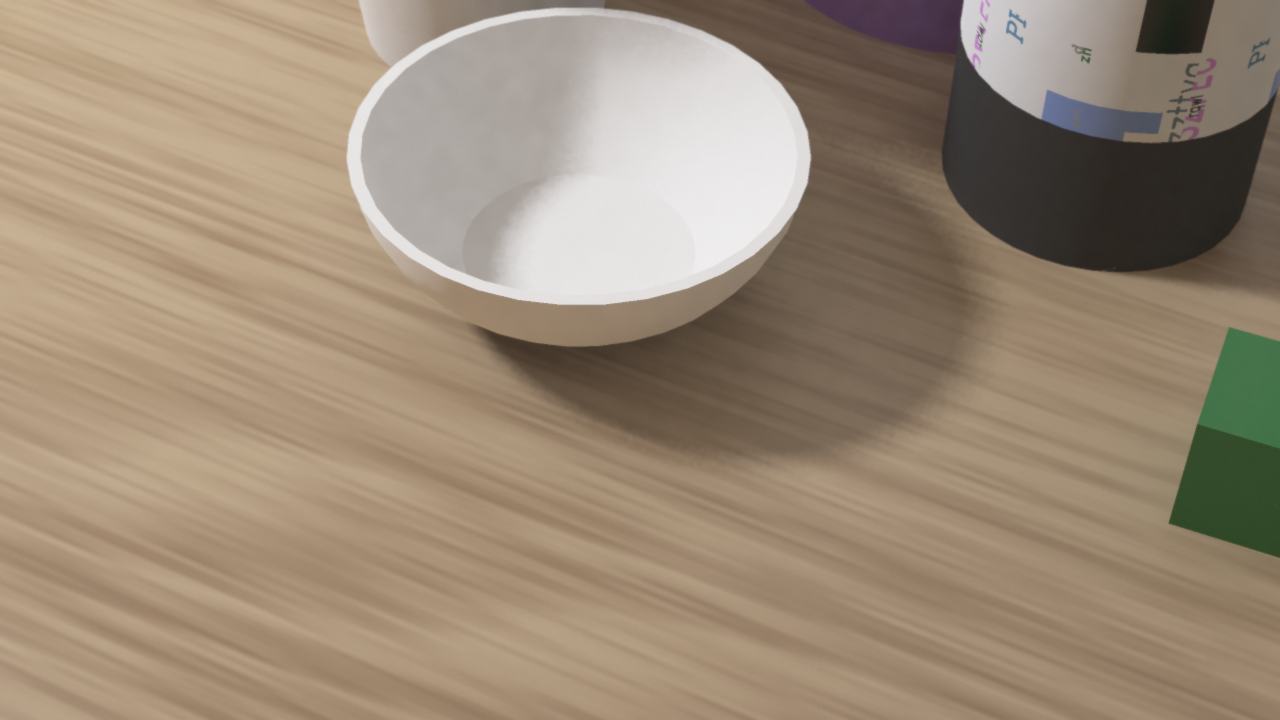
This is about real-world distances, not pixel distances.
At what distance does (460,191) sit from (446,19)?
4.9 cm

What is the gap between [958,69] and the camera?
1.755 ft

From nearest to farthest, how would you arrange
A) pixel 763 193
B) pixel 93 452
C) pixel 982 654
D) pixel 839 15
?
pixel 982 654
pixel 93 452
pixel 763 193
pixel 839 15

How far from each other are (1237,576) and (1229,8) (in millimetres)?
122

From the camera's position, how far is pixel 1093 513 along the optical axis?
0.478 m

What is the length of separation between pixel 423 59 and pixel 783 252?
0.097 metres

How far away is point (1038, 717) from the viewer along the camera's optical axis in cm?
44.0

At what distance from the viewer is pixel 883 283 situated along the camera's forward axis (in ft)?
1.732

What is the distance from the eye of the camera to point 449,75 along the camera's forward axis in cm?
53.5

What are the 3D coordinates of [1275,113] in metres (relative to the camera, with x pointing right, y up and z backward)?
(0.164, 0.064, -0.577)

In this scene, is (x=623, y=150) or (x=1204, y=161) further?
(x=623, y=150)

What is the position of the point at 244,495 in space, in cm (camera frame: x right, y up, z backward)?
(-8.4, -2.9, -47.6)

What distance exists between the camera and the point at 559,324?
47.5 centimetres

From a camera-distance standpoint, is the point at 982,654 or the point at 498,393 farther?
the point at 498,393

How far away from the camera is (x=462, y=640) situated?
1.478 feet

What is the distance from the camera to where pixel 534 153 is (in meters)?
0.547
